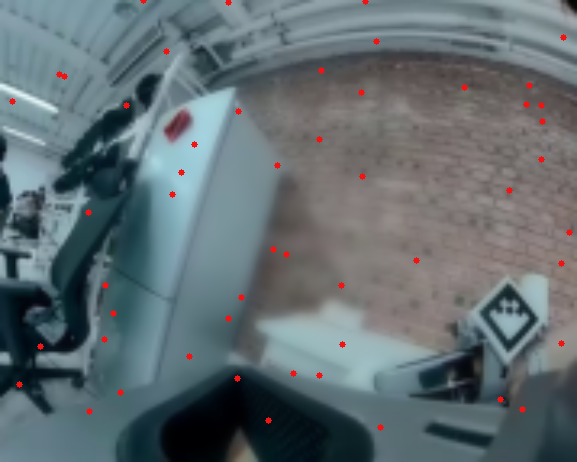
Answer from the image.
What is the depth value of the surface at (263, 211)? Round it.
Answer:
The surface at (263, 211) sits about 43 inches away.
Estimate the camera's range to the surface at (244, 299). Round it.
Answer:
41 inches, roughly.
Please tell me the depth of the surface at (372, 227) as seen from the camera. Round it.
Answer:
Approximately 40 inches.
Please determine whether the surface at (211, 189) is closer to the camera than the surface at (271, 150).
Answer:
yes
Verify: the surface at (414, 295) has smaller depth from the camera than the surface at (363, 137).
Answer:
yes
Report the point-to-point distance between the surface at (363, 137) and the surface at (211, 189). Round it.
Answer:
approx 35 inches
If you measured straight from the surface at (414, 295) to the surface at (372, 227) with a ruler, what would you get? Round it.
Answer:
Looks like 14 inches.
